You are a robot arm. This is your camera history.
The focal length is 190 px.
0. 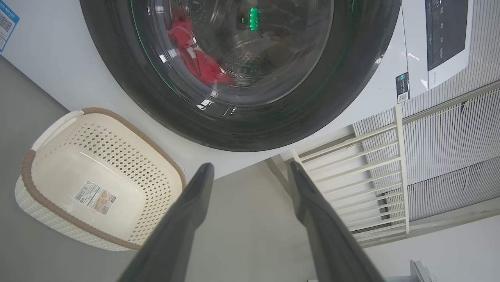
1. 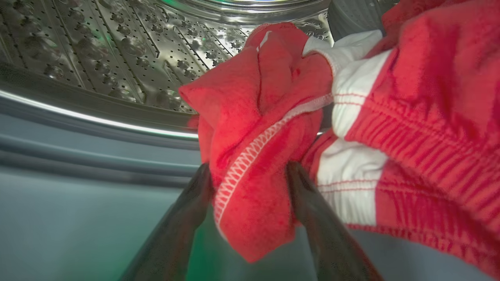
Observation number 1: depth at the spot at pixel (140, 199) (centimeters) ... 10.3
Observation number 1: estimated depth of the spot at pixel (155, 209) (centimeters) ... 10.2
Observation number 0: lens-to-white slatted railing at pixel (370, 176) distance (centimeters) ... 189.7
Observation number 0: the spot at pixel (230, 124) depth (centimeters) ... 43.5
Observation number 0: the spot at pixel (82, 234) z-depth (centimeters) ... 32.0
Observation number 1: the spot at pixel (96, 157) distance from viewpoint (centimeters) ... 10.5
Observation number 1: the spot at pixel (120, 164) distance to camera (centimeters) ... 10.8
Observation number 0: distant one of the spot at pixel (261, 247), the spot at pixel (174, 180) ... spot at pixel (261, 247)
